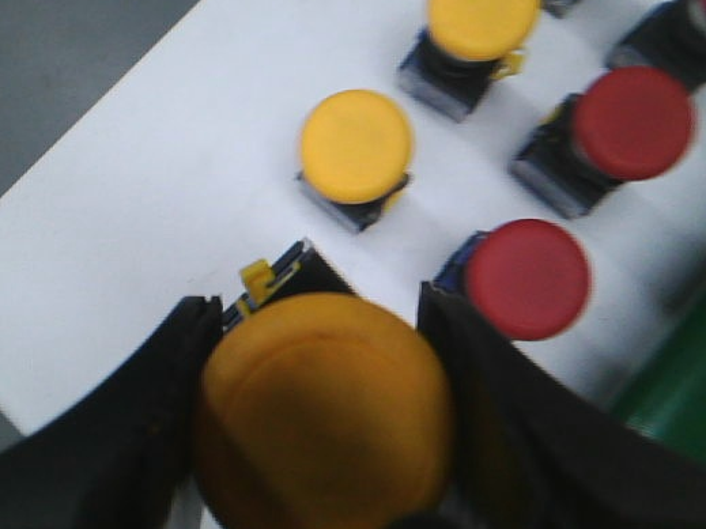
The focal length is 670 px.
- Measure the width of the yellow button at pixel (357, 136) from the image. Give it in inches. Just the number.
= 1.4
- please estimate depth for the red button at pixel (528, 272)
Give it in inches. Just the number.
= 8.1
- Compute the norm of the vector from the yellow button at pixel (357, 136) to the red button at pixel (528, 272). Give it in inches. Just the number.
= 2.7
